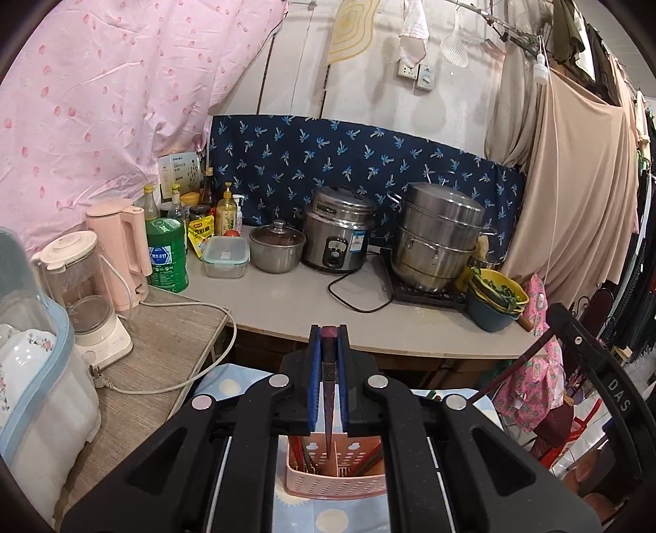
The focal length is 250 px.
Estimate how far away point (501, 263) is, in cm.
97.6
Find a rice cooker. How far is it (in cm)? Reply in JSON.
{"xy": [338, 226], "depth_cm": 78.6}
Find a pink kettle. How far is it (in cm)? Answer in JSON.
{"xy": [117, 221], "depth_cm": 38.2}
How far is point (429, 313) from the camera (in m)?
0.759
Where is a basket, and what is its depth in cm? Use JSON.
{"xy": [349, 450], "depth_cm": 29.2}
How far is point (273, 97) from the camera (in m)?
0.924
